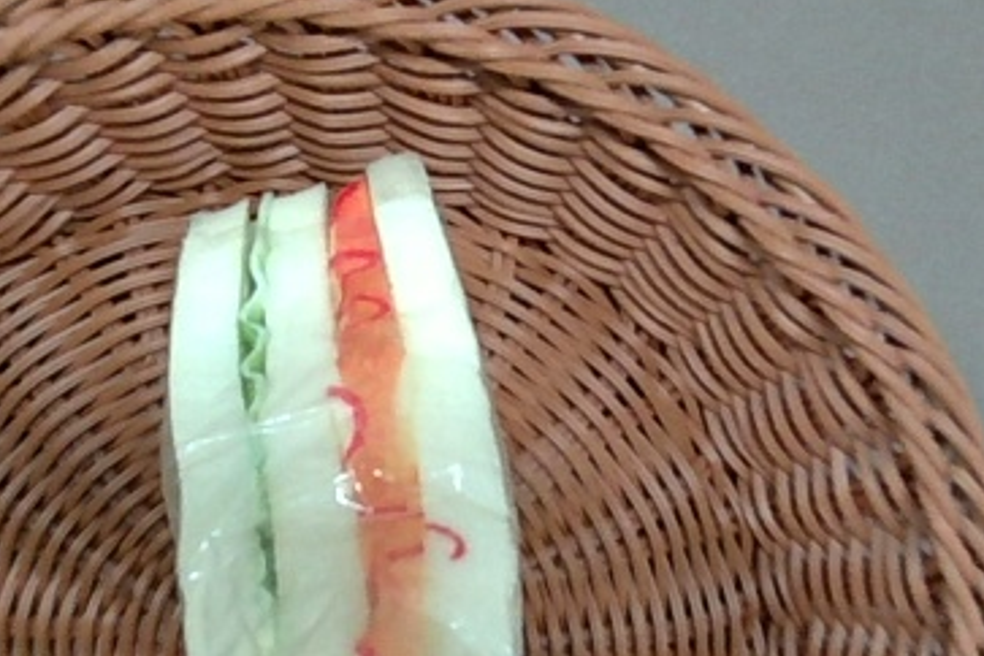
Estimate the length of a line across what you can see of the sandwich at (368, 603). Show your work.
Real span ≈ 4.7 cm
Edge pixels: (186, 613), (518, 595)
Span in pixels = sqrt((518 - 186)^2 + (613 - 595)^2) = 332 px
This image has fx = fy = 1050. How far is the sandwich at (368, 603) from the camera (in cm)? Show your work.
Depth = focal length * real span / span in pixels = 1050 * 4.7 / 332 = 14.9 cm
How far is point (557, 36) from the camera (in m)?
0.193
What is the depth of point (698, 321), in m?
0.226
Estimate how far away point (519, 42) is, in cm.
19.3
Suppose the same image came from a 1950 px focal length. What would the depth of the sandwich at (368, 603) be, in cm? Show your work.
Depth = focal length * real span / span in pixels = 1950 * 4.7 / 332 = 27.6 cm
